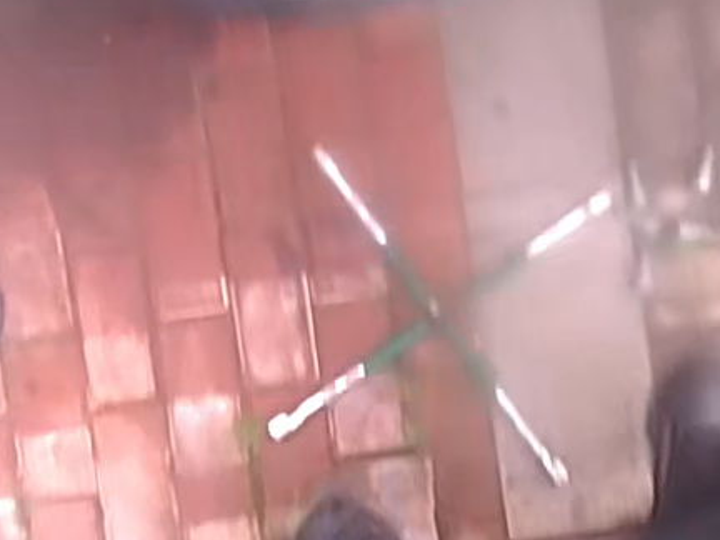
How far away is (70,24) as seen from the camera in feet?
4.585

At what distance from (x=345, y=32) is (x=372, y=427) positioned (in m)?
0.490

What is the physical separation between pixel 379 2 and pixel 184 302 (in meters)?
0.445

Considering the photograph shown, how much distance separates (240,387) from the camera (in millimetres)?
1353

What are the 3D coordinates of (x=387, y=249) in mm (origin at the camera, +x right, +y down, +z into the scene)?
(34, -25, 1353)

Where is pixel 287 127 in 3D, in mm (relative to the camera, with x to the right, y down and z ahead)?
(-90, -176, 1362)

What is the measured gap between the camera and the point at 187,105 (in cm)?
137.7

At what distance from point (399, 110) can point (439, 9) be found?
13.3 cm

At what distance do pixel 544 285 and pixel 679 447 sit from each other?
30.2 centimetres

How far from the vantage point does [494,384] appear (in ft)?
4.357

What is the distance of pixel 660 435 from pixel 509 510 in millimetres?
248

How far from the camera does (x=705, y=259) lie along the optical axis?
131.9 centimetres

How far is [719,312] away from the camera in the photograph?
1.311m

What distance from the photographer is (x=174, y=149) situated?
4.505 feet

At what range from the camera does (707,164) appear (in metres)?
1.326

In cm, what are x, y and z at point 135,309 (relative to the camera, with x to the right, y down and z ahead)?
(-27.8, 4.9, 136.4)

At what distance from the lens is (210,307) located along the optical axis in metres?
1.353

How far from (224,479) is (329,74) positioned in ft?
1.693
